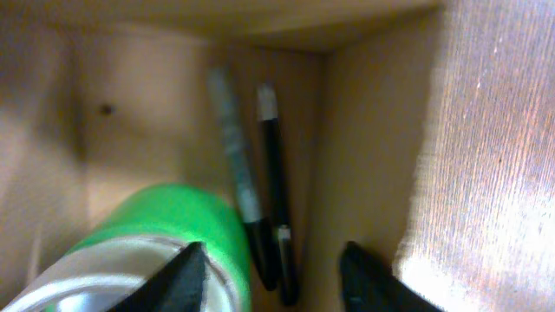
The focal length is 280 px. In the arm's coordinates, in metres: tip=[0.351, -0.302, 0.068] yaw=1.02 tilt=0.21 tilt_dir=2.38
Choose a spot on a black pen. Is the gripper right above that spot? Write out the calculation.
Black pen: at (266, 94)
Going straight down, the gripper lands at: (271, 183)
Gap right in the image ~ -0.002 m
Gap up in the image ~ 0.051 m
Image right, in the arm's axes = (cos(yaw), sin(yaw)) = (cos(1.02), sin(1.02)) = (0.523, 0.852)
Image up, in the arm's axes = (-sin(yaw), cos(yaw)) = (-0.852, 0.523)
Move = gap right * image right + gap up * image up = -0.002 * (0.523, 0.852) + 0.051 * (-0.852, 0.523) = (-0.044, 0.025) m
Target = tip + move = (0.351, -0.302) + (-0.044, 0.025) = (0.307, -0.277) m
Length of the move = sqrt((-0.044)**2 + 0.025**2) = 0.051 m
Lined up (within 0.02 m)? 0.051 >= 0.02, so no
